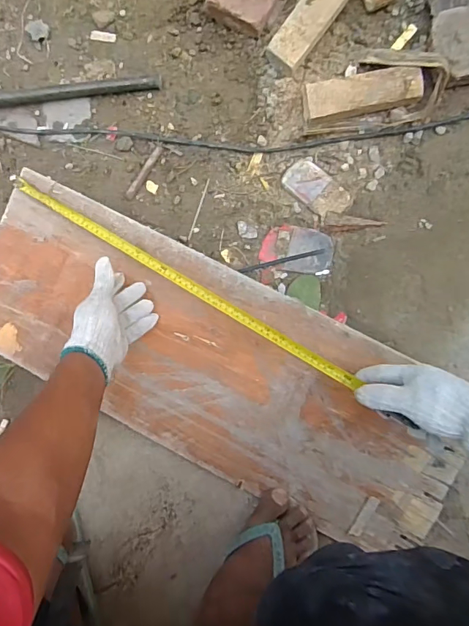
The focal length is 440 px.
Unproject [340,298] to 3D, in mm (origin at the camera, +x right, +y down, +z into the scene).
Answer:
(172, -24, 759)

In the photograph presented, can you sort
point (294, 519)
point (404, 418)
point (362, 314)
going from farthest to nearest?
point (362, 314)
point (294, 519)
point (404, 418)

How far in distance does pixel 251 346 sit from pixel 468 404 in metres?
0.30

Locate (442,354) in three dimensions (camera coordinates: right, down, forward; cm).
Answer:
(31.9, 6.5, 73.4)

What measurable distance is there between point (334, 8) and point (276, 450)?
711 mm

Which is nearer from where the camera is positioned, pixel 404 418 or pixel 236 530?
pixel 404 418

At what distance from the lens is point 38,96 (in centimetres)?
71.1

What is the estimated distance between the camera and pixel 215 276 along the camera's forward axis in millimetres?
705

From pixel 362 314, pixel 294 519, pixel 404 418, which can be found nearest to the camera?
pixel 404 418

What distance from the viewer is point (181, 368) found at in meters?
0.70

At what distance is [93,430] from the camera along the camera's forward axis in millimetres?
466

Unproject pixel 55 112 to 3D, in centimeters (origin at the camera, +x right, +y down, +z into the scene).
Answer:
(-31.4, -35.1, 72.5)

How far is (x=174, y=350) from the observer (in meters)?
0.70

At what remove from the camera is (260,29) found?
72.5 cm

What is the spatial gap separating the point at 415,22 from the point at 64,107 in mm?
598

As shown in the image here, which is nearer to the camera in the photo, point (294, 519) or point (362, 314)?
point (294, 519)

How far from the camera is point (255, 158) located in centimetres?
75.8

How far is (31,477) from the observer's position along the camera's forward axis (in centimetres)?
36.3

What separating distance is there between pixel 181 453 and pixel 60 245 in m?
0.40

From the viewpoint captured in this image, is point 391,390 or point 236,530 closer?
point 391,390

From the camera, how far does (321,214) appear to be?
0.76 m

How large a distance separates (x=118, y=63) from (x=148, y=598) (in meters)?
0.90

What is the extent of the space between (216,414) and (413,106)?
0.59 metres
